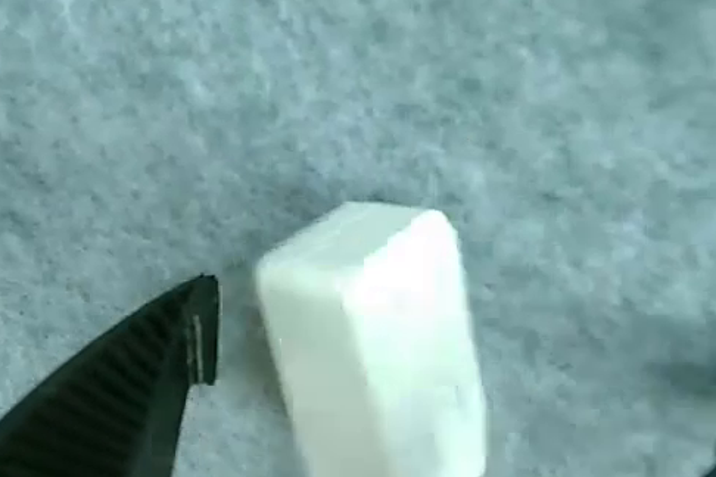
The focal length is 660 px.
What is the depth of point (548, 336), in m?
0.117
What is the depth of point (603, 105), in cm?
10.2
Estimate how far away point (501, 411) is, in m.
0.125
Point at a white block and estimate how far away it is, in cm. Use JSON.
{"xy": [361, 295], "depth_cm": 9.6}
